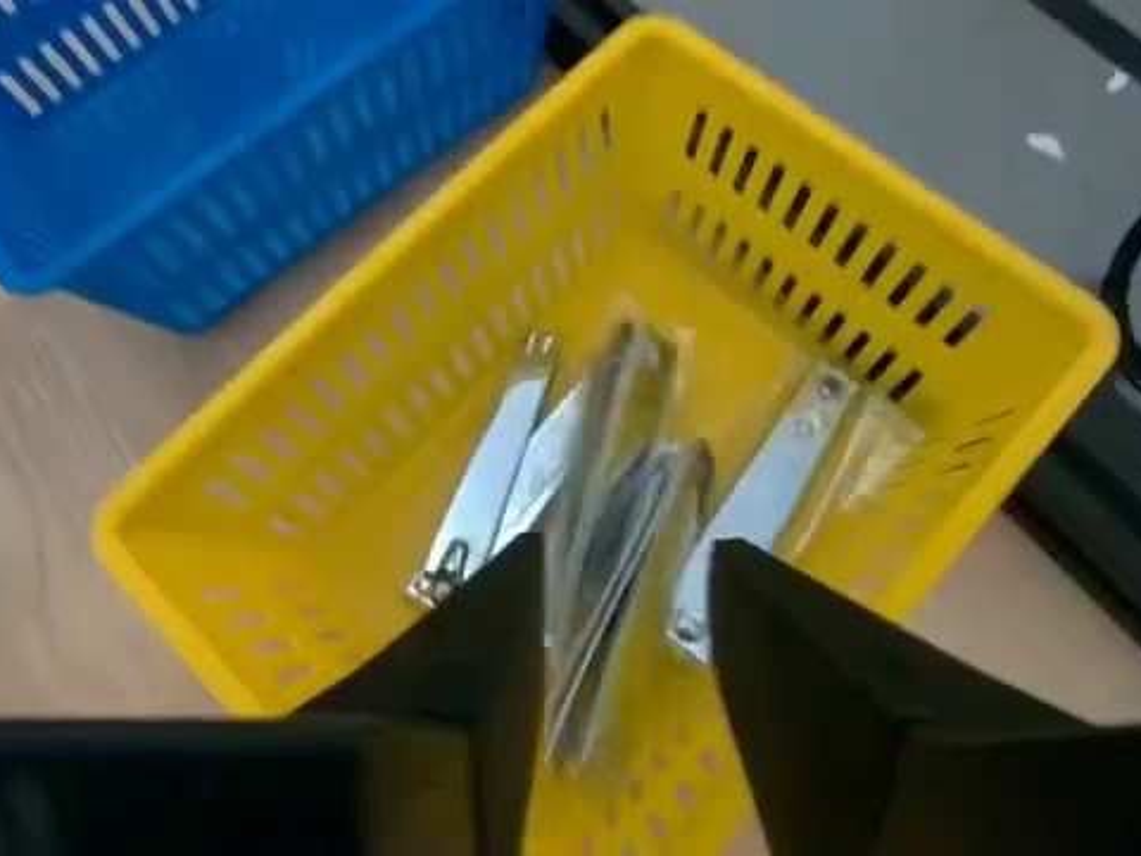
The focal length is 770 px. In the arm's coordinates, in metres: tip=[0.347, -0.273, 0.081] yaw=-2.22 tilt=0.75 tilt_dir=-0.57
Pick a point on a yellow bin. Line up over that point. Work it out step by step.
Yellow bin: pixel (669, 198)
Where the gripper would land: (618, 624)
Offset right in the picture ~ 0.015 m
Offset up in the picture ~ 0.101 m
Picture right, in the arm's axes = (cos(yaw), sin(yaw)) = (cos(-2.22), sin(-2.22)) = (-0.605, -0.797)
Picture up, in the arm's axes = (-sin(yaw), cos(yaw)) = (0.797, -0.605)
Move = offset right * picture right + offset up * picture up = 0.015 * (-0.605, -0.797) + 0.101 * (0.797, -0.605) = (0.071, -0.073) m
New position = tip + move = (0.347, -0.273) + (0.071, -0.073) = (0.418, -0.346) m
Length of the move = sqrt(0.071**2 + (-0.073)**2) = 0.102 m
Lined up to begin with (within 0.02 m)? 0.102 >= 0.02, so no
